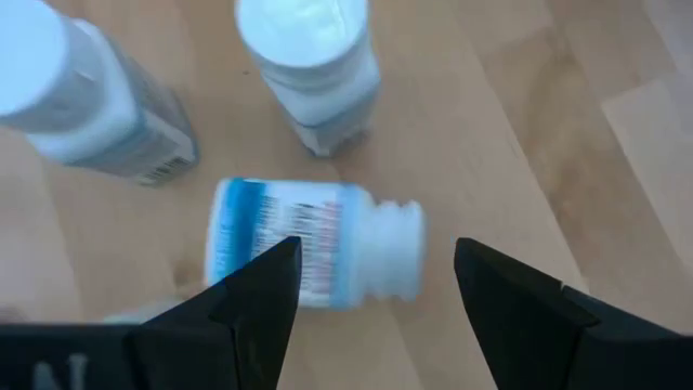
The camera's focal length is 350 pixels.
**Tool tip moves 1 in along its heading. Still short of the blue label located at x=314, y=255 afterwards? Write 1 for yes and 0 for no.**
0

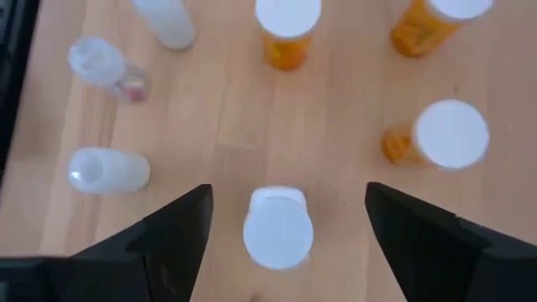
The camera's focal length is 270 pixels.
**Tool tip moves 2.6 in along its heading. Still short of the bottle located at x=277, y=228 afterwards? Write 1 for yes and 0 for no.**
0

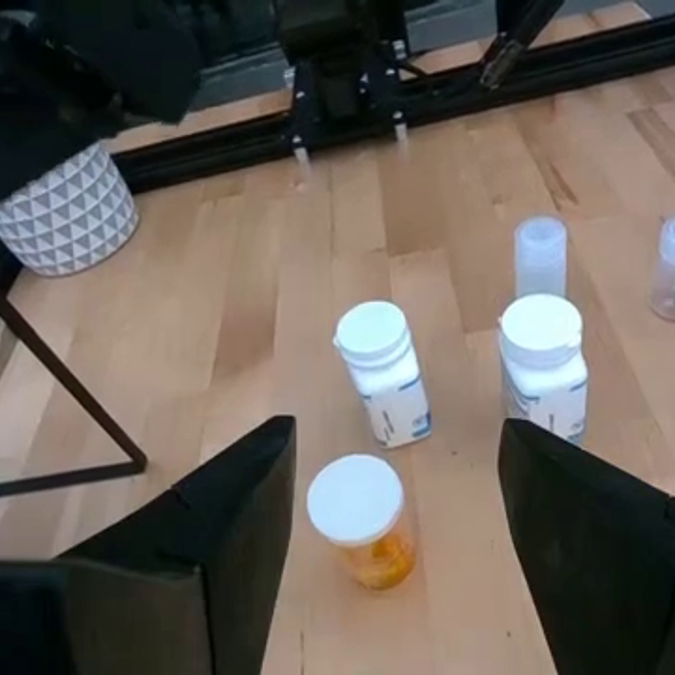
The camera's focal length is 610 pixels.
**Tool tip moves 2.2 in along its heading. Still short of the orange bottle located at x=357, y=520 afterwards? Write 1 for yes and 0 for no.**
1

